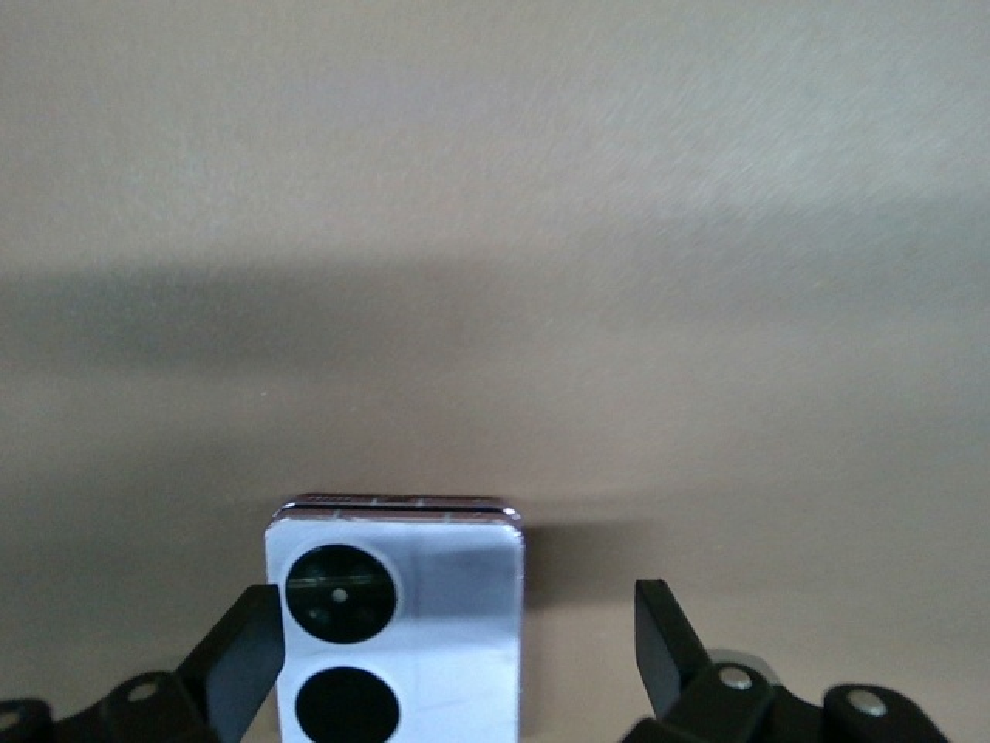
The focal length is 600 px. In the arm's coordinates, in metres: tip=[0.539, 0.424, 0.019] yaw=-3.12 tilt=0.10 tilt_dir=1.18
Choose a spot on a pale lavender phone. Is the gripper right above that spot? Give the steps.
Pale lavender phone: at (398, 621)
Where the gripper would land: (461, 577)
Gap right in the picture ~ -0.019 m
Gap up in the picture ~ -0.015 m
Picture right, in the arm's axes = (cos(yaw), sin(yaw)) = (cos(-3.12), sin(-3.12)) = (-1.000, -0.022)
Picture up, in the arm's axes = (-sin(yaw), cos(yaw)) = (0.022, -1.000)
Move = gap right * picture right + gap up * picture up = -0.019 * (-1.000, -0.022) + (-0.015) * (0.022, -1.000) = (0.019, 0.015) m
New position = tip + move = (0.539, 0.424) + (0.019, 0.015) = (0.558, 0.439) m
Length of the move = sqrt(0.019**2 + 0.015**2) = 0.024 m
Lined up (within 0.02 m)? 0.024 >= 0.02, so no
